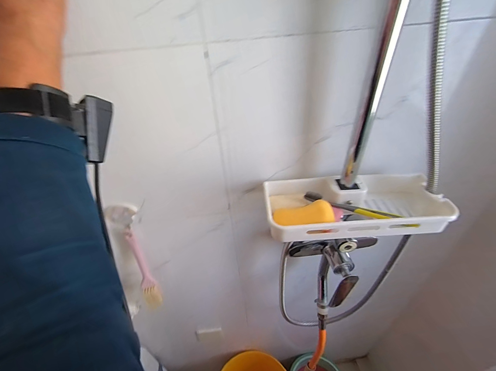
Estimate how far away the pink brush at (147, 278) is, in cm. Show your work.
Edge pixels: (129, 227), (155, 308)
True size parallel to the image plane ≈ 17.7 cm
Size in the image = √((155 - 129)² + (308 - 227)²) = 85 px
Focal length ≈ 250 px
Distance from the camera = focal length · true size / size in the image = 250 · 17.7 / 85 = 52.1 cm
